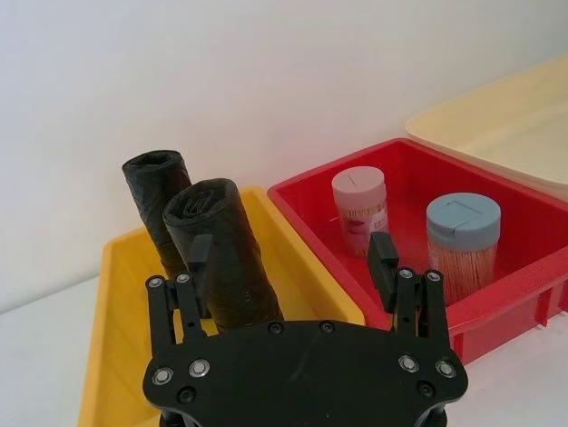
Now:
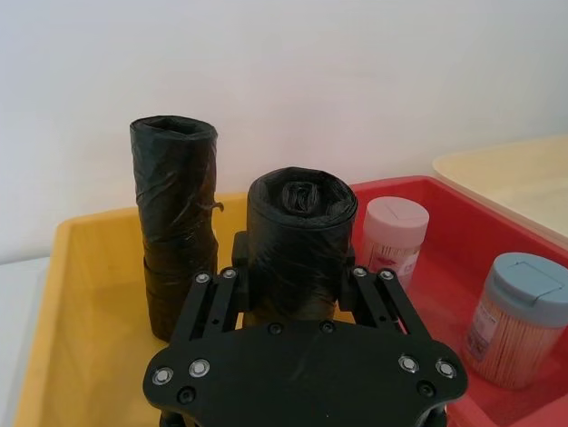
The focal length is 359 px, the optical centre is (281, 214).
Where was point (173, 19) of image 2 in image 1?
[145, 70]
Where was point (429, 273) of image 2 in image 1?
[414, 224]
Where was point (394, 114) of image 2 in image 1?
[364, 86]
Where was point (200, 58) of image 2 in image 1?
[175, 93]
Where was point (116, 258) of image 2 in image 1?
[150, 263]
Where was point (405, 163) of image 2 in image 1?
[390, 127]
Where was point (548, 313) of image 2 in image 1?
[467, 240]
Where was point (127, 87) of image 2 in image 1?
[126, 132]
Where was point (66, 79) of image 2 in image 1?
[81, 139]
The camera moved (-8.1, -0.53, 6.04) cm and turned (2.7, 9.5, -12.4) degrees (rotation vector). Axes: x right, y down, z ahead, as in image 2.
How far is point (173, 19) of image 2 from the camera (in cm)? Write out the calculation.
In image 1: (145, 70)
Lens distortion: small
With the camera's turn undone = (145, 70) rotated by (-2.7, -9.5, 12.4) degrees = (111, 46)
Disparity in x = 111 - 173 = -62 px
Pixels from centre = 111 - 281 = -170 px
Depth = (focal length * move right - pixels from centre * move ahead) / disparity = (359 * (-8.1) - (-170) * 6.04) / (-62) = (-2907.9 - (-1026.8)) / (-62) = -1881.1 / (-62) = 30.3 cm
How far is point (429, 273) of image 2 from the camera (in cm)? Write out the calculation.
In image 1: (414, 224)
Lens distortion: small
With the camera's turn undone = (414, 224) rotated by (-2.7, -9.5, 12.4) degrees = (344, 261)
Disparity in x = 344 - 429 = -85 px
Pixels from centre = 344 - 281 = 63 px
Depth = (focal length * move right - pixels from centre * move ahead) / disparity = (359 * (-8.1) - 63 * 6.04) / (-85) = (-2907.9 - 380.52) / (-85) = -3288.42 / (-85) = 38.7 cm
